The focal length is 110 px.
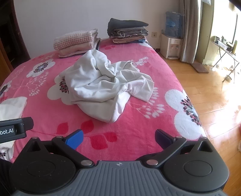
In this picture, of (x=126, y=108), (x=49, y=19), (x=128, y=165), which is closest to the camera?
(x=128, y=165)

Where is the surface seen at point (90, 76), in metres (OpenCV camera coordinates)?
(-0.095, -0.089, 0.346)

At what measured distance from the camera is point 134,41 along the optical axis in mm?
686

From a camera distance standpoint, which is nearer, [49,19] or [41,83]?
[41,83]

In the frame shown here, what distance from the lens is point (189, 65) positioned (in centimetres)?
137.8

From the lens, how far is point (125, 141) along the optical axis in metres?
0.28

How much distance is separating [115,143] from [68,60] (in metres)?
0.60

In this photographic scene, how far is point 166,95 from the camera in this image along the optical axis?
0.37 m

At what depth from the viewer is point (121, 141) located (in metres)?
0.28

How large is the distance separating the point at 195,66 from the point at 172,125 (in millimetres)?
1523

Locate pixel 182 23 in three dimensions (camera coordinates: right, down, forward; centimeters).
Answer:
(84.0, -108.6, 104.4)

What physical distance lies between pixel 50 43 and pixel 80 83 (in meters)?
1.61

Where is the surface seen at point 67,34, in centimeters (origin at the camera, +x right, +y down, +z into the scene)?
(-35.2, -46.2, 58.4)

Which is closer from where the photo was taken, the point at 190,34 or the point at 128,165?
the point at 128,165

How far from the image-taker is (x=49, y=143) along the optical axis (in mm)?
77

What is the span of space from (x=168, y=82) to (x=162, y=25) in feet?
4.86

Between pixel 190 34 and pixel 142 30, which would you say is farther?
pixel 190 34

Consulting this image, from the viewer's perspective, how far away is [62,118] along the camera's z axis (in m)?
0.34

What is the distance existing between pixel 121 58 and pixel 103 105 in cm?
32.0

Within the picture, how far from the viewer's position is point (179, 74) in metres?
1.24

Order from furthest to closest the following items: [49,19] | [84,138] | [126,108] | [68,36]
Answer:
[49,19]
[68,36]
[126,108]
[84,138]

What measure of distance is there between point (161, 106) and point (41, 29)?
187.9 centimetres

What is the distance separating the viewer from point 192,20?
0.89 m
